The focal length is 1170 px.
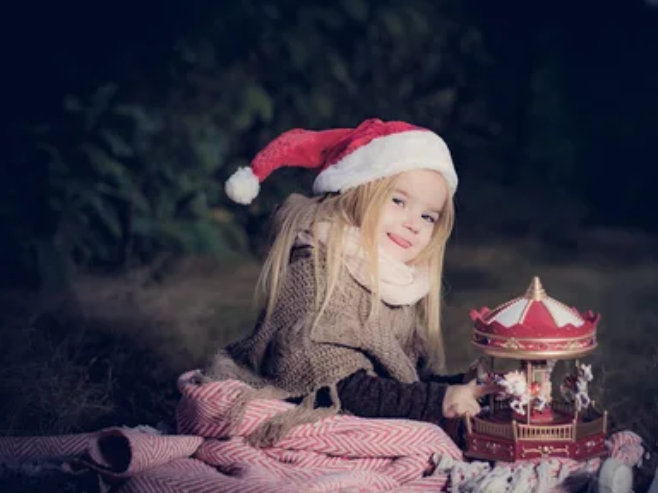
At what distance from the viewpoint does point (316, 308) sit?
357 cm

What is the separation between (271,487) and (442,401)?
0.59m

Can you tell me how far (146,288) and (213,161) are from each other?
798mm

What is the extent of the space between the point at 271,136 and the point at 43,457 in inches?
134

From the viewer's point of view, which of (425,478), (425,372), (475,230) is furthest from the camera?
(475,230)

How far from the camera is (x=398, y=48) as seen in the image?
6932mm

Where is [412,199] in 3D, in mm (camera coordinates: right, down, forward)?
(264, -150, 3716)

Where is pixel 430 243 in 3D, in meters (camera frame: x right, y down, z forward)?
(0.34, -0.01, 3.85)

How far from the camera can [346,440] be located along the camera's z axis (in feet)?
11.1

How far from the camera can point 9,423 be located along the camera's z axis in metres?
3.99

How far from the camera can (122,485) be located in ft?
11.0

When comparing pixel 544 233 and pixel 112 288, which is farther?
pixel 544 233

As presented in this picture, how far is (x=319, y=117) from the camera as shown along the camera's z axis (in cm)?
663

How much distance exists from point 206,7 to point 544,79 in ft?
8.83

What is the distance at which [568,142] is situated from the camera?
8.25 meters

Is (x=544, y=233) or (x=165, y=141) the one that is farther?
(x=544, y=233)

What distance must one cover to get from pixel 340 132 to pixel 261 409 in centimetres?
97

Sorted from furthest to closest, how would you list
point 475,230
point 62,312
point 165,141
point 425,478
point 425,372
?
point 475,230
point 165,141
point 62,312
point 425,372
point 425,478

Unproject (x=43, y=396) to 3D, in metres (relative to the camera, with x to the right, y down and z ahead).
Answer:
(-1.00, 0.52, 4.16)

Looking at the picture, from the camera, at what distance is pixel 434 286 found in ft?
12.9

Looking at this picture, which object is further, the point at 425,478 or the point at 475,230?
the point at 475,230

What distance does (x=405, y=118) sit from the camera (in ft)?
22.9

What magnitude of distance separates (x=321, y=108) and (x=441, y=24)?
1086mm
